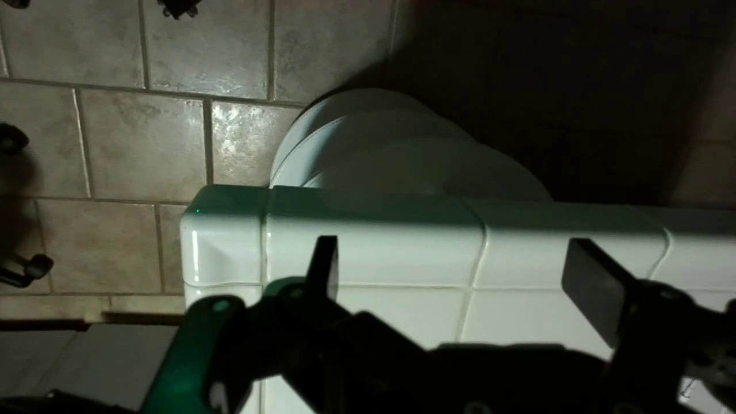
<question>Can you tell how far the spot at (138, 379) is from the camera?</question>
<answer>111.0 cm.</answer>
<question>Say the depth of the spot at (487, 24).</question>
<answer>113.5 cm.</answer>
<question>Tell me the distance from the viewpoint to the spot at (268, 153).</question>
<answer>118.2 cm.</answer>
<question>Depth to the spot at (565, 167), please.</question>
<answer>133.3 cm.</answer>
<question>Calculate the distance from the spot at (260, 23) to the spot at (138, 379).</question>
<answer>97.3 cm.</answer>
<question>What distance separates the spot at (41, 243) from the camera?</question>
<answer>118.4 cm.</answer>
